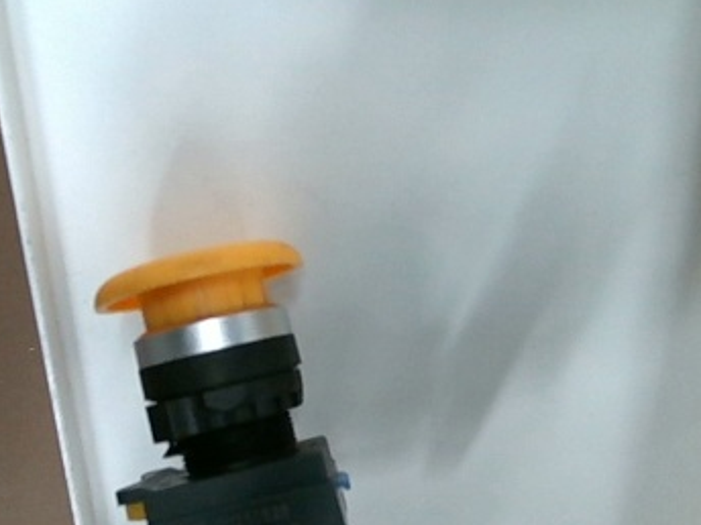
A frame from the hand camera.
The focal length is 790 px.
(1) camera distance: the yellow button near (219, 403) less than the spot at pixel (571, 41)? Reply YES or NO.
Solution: YES
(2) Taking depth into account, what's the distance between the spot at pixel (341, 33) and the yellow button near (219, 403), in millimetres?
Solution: around 104 mm
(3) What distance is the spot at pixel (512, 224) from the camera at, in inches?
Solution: around 8.6 in
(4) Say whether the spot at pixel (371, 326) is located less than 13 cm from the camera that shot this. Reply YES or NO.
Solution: NO
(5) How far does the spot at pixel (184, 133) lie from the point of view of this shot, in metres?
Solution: around 0.200 m
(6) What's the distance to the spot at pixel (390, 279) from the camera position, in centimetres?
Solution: around 21.8 cm
